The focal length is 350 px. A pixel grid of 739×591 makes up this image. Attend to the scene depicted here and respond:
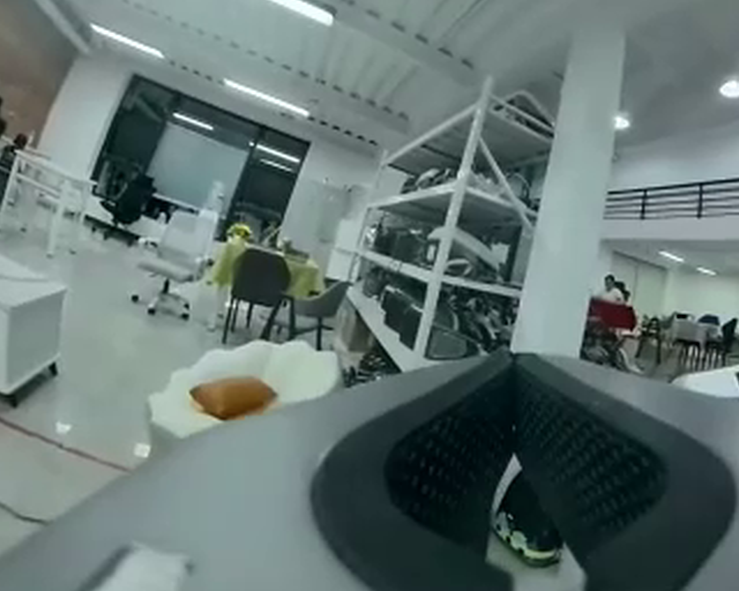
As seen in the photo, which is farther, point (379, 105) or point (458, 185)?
point (379, 105)

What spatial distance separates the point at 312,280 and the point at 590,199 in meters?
2.464

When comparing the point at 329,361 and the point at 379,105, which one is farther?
the point at 379,105

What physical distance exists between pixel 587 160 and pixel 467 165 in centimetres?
59.4

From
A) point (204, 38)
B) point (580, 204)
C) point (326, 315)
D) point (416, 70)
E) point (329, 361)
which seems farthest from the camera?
point (204, 38)

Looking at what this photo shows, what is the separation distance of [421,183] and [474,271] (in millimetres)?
989

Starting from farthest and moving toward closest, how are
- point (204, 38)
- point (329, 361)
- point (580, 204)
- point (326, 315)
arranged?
point (204, 38) → point (326, 315) → point (329, 361) → point (580, 204)

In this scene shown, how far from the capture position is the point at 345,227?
5840 millimetres

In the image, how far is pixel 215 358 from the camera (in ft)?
6.281

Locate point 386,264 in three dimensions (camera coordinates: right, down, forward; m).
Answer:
(0.104, -0.192, 2.258)

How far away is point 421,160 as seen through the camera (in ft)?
8.927

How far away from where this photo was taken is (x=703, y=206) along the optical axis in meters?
4.580

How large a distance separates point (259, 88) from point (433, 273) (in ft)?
14.495

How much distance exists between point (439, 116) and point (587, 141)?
307.6 centimetres

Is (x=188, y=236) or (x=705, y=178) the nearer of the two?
(x=188, y=236)

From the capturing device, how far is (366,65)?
330.0cm

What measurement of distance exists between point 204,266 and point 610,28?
364.6 centimetres

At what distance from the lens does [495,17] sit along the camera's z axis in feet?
6.035

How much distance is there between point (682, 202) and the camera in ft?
16.301

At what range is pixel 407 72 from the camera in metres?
3.144

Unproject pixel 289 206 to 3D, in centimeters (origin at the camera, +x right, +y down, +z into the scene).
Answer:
(-130.2, -134.6, 567.6)

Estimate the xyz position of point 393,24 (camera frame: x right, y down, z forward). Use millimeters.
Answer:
(39, -2222, 2393)

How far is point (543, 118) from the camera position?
1526 millimetres
